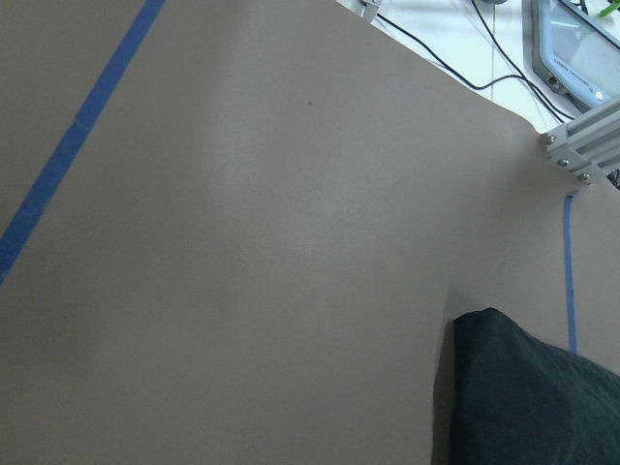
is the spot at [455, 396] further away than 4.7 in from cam Yes
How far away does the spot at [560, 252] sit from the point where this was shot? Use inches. Approximately 16.2 in
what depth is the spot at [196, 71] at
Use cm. Approximately 29.0 cm
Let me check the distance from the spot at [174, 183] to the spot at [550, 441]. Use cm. Approximately 28.5 cm
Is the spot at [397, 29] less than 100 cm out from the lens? Yes
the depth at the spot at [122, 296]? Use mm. Approximately 225 mm
